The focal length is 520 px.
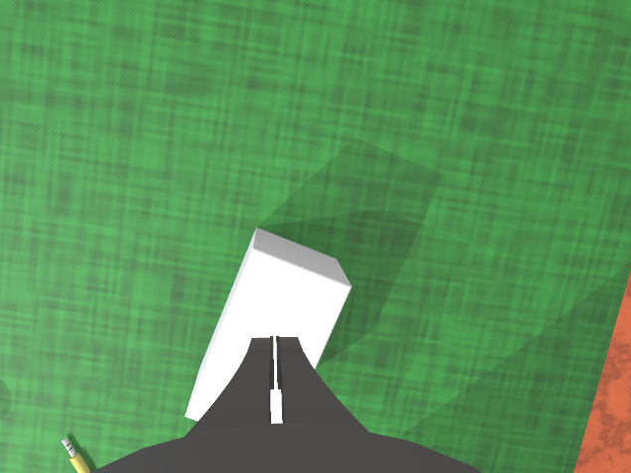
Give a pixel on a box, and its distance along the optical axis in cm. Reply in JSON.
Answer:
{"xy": [274, 306], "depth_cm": 27.4}

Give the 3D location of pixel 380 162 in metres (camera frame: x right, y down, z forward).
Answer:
(0.040, -0.047, 0.333)

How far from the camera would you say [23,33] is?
30.1 cm

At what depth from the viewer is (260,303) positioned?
0.897ft

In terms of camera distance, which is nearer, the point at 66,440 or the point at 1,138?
the point at 1,138

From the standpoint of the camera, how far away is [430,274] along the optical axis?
1.146 ft

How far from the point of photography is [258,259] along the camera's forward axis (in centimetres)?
26.9

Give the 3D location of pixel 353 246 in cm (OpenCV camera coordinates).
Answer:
(2.4, 0.7, 34.1)

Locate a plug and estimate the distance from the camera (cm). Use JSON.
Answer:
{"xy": [76, 458], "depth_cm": 34.5}

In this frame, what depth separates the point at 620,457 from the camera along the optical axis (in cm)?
133.4

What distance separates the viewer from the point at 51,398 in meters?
0.343

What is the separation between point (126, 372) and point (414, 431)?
20.2 centimetres

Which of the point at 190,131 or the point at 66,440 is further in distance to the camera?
the point at 66,440

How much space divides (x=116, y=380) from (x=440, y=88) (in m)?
0.283

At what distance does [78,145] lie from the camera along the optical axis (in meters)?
0.315

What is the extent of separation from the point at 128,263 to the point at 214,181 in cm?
7.7

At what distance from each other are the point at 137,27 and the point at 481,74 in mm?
210

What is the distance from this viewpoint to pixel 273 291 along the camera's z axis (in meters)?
0.273

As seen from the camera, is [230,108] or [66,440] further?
[66,440]
